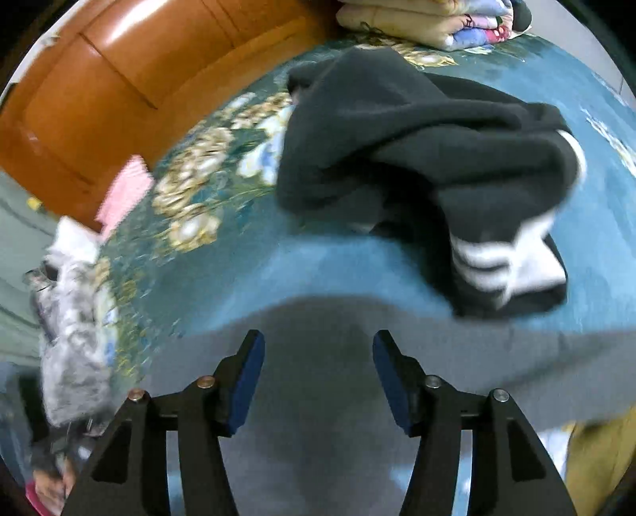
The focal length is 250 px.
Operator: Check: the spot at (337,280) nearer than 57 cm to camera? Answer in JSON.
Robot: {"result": true}
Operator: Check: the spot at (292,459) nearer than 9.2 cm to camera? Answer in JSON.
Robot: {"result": false}
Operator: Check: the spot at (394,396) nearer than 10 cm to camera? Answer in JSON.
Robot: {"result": true}
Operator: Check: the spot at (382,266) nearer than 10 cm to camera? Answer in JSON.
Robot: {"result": false}
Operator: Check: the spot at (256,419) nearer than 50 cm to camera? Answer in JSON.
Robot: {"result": true}
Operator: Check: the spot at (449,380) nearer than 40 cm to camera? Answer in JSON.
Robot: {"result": true}
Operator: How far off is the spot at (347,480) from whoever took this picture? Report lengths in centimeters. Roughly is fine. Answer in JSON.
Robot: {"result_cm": 16}
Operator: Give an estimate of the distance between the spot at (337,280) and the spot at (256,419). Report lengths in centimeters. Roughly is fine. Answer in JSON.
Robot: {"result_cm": 16}
